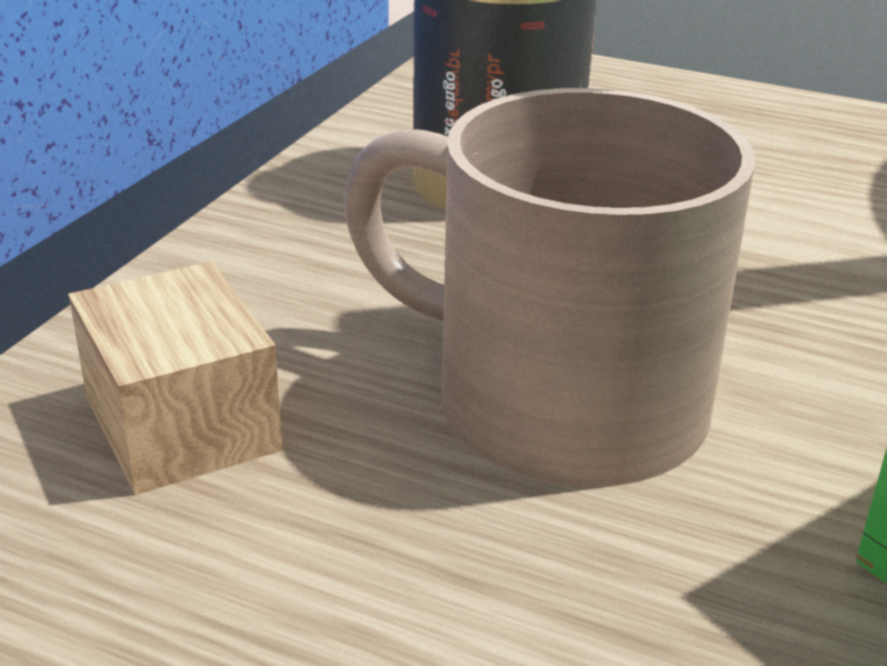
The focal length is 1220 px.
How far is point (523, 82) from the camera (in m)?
0.40
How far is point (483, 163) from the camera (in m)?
0.32
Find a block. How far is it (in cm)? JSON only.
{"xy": [177, 375], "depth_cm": 28.7}
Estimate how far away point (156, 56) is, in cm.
76.7
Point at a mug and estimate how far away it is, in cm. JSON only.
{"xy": [573, 289], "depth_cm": 27.5}
